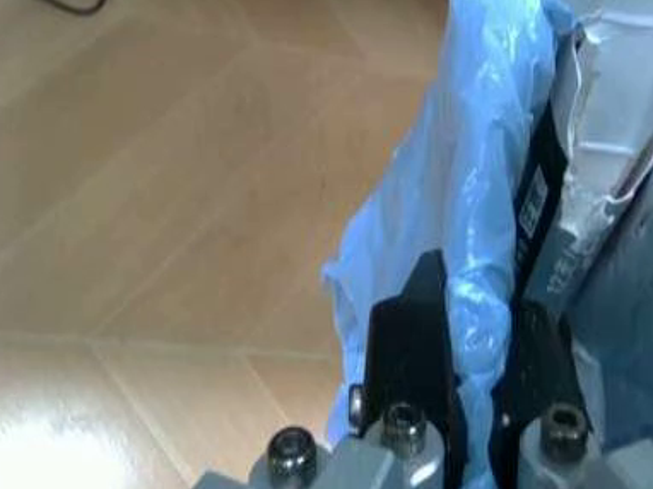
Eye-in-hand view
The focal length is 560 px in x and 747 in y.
Prompt: Tell me the distance between the camera and the spot at pixel (x=149, y=293). No need to be exact.
Response: 87 cm

Prompt: From where this photo was taken, how far away is the spot at pixel (x=359, y=108)? No need to be exact.
Response: 102 cm

Prompt: Say which is nearer to the lens: the spot at pixel (x=370, y=100) or the spot at pixel (x=166, y=288).
Response: the spot at pixel (x=166, y=288)

Prompt: Does the camera see the spot at pixel (x=397, y=38) at a greater distance than the spot at pixel (x=55, y=103)?
Response: yes

Prompt: camera to the spot at pixel (x=200, y=433) distance pls
No need to be exact.
Response: 83 cm

Prompt: Please estimate how far the spot at pixel (x=55, y=103) lies from the spot at pixel (x=359, y=108). No need to be exact.
Response: 48 cm

